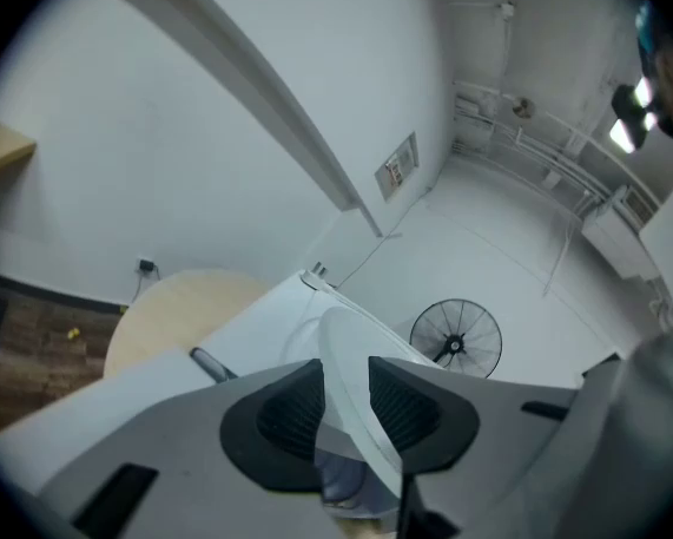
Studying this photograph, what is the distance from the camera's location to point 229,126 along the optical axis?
0.607 metres

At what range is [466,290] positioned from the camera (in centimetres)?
147.4

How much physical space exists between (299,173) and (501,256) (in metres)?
1.973

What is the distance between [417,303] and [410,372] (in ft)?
5.756

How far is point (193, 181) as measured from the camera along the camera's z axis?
0.655 meters

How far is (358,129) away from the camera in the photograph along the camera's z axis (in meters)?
0.890

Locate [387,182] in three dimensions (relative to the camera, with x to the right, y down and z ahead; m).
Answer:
(0.434, -0.760, 1.416)

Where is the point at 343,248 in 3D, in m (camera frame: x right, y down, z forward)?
(0.065, -0.198, 1.648)

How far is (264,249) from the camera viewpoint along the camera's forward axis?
1196 mm

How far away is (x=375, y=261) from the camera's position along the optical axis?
189.7 centimetres

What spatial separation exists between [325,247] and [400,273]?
0.822 m

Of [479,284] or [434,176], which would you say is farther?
[434,176]

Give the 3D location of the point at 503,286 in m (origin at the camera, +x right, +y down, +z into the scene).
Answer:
(1.617, 0.163, 1.324)

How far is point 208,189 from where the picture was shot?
0.725 m

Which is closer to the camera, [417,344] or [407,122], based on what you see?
[407,122]

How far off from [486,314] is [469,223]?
97.5 centimetres

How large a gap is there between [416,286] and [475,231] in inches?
34.43

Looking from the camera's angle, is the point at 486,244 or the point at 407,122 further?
the point at 486,244

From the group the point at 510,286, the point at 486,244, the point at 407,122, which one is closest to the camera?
the point at 407,122

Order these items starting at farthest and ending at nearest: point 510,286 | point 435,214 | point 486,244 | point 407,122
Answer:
point 435,214 → point 486,244 → point 510,286 → point 407,122

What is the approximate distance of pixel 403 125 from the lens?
1.061 metres

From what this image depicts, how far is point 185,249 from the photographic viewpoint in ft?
2.682

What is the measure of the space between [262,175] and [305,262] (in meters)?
0.781
